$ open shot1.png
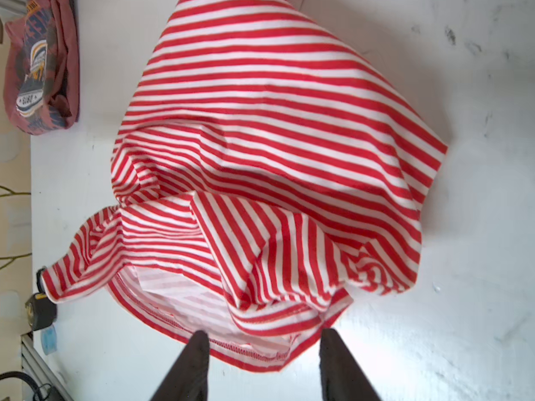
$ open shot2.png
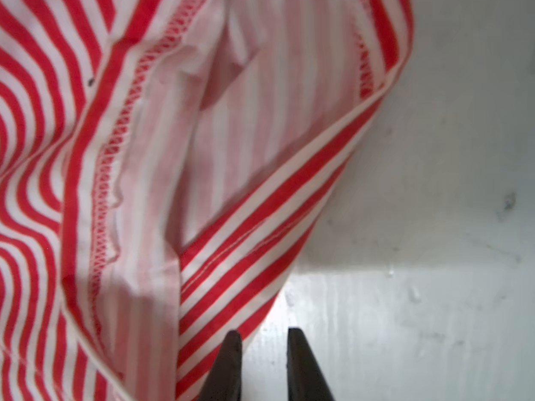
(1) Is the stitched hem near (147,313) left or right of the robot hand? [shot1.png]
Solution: left
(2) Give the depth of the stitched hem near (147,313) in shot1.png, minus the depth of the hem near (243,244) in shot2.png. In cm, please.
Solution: 20.1 centimetres
